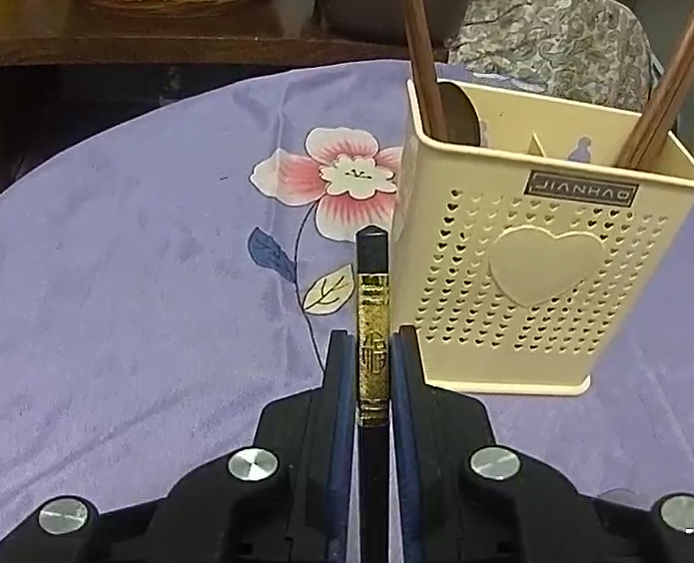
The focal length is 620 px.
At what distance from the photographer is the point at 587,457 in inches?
12.27

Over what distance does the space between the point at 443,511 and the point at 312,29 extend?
80.0cm

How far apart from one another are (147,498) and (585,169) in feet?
0.80

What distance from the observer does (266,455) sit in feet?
0.28

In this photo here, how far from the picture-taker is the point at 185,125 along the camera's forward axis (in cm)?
51.5

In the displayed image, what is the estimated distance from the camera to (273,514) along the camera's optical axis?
0.08 m

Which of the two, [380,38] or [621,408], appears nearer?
[621,408]

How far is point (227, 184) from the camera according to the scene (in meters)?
0.46

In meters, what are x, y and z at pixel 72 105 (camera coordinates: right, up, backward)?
(-0.541, 0.327, -1.075)

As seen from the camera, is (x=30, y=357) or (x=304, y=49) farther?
(x=304, y=49)

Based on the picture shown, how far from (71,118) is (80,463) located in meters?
0.94

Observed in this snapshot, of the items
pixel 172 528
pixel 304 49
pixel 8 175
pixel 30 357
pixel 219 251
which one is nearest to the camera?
pixel 172 528

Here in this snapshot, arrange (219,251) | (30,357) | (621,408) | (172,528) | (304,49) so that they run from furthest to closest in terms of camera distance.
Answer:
1. (304,49)
2. (219,251)
3. (621,408)
4. (30,357)
5. (172,528)

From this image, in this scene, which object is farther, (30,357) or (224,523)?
(30,357)

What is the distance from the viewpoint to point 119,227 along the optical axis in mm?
404

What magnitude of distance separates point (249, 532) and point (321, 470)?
0.01 m

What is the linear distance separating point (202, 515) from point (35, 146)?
1063 mm

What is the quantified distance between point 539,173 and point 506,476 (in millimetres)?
186

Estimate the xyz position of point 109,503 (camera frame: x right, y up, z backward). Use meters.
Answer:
(-0.109, -0.106, -0.257)

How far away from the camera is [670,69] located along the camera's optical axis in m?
0.28

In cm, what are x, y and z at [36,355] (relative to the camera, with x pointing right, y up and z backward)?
(-17.3, -4.7, -31.2)

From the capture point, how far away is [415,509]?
82mm

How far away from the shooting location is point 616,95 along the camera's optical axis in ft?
2.97
